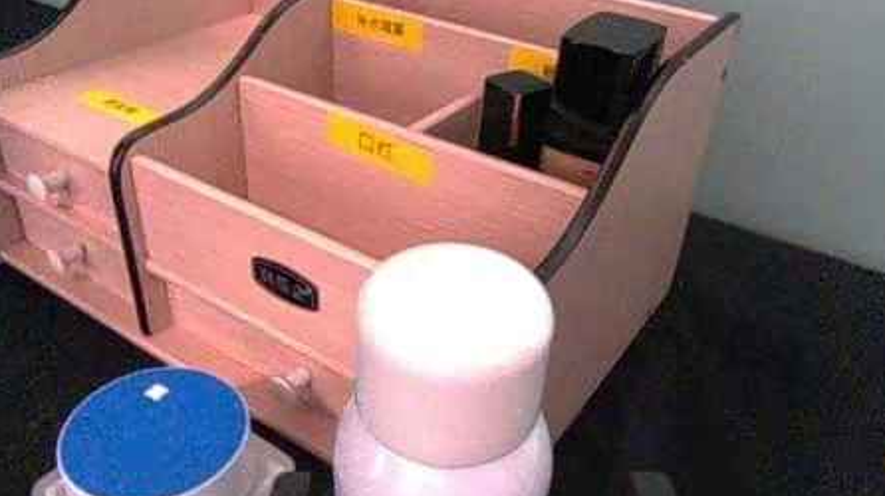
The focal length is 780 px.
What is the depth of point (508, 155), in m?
0.286
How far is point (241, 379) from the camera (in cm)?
31.1
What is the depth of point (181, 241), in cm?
29.3
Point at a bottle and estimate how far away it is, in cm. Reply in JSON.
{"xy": [445, 449], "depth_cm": 13.3}
